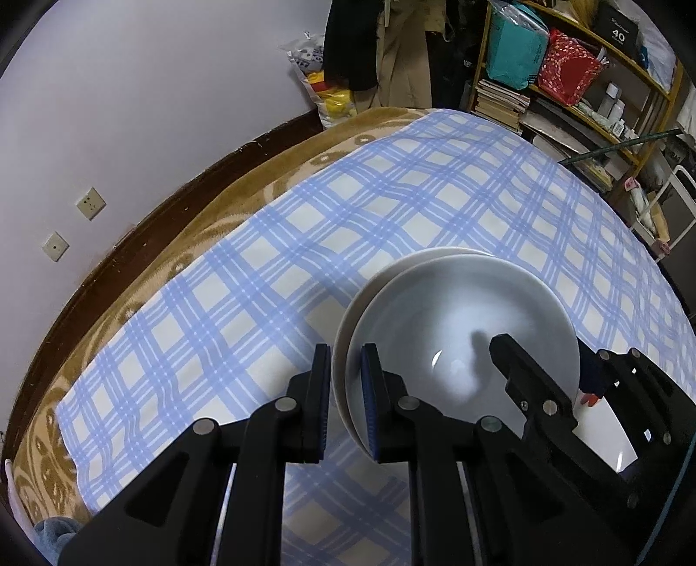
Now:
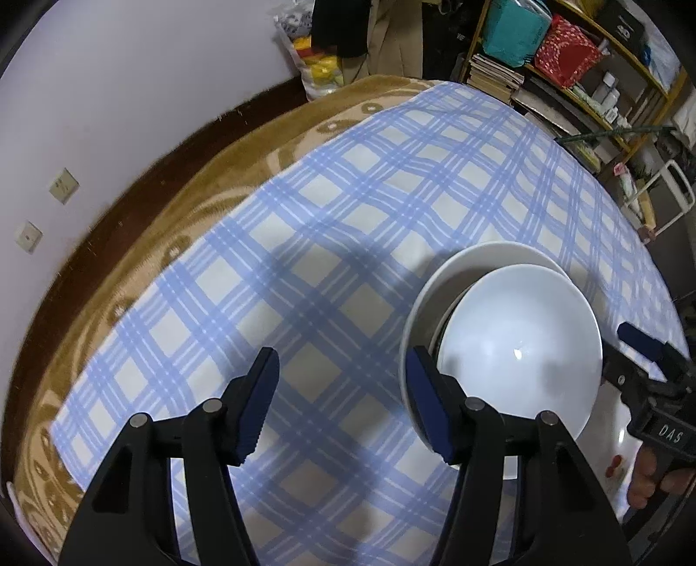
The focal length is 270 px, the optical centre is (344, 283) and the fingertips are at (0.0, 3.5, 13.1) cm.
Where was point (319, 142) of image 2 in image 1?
[310, 173]
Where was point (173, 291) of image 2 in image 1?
[174, 299]
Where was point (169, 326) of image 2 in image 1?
[167, 327]
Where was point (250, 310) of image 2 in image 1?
[234, 317]
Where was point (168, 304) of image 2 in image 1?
[169, 309]
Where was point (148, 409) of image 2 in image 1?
[142, 396]
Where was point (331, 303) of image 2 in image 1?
[298, 312]
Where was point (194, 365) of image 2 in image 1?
[184, 360]
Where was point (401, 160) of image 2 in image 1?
[382, 186]
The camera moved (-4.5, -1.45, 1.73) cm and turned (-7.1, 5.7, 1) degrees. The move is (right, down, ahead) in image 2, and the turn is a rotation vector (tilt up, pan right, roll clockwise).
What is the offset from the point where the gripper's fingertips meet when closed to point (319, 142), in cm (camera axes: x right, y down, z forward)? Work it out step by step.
Match in image 1: (310, 173)
Lens distortion: significant, but it mostly cancels in the depth
Corrected for the turn = (310, 173) rotated by (7.1, -5.7, -1) degrees = (277, 130)
Shift in x = 277 - 319 = -42 px
Pixels from centre = 277 - 344 = -67 px
Depth = (focal length × move right - pixels from centre × move ahead) / shift = (270 × (-4.5) - (-67) × 1.73) / (-42) = (-1215 - (-115.91)) / (-42) = -1099.09 / (-42) = 26.2 cm
Right of the camera ≈ -2.7 cm
Down from the camera ≈ -15.3 cm
From the fingertips = (right, down, depth) - fingertips = (-2.7, -15.3, 26.2) - (0.0, 3.5, 13.1) = (-2.7, -18.8, 13.1) cm
Would the fingertips close on that exact spot? no
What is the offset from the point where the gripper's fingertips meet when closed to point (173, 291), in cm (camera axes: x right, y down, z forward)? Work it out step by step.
Match in image 1: (174, 299)
Lens distortion: too large to triangulate
Depth ≈ 18.3 cm
Right of the camera ≈ -13.6 cm
Down from the camera ≈ 0.6 cm
From the fingertips = (right, down, depth) - fingertips = (-13.6, 0.6, 18.3) - (0.0, 3.5, 13.1) = (-13.6, -2.9, 5.2) cm
Would the fingertips close on that exact spot? no
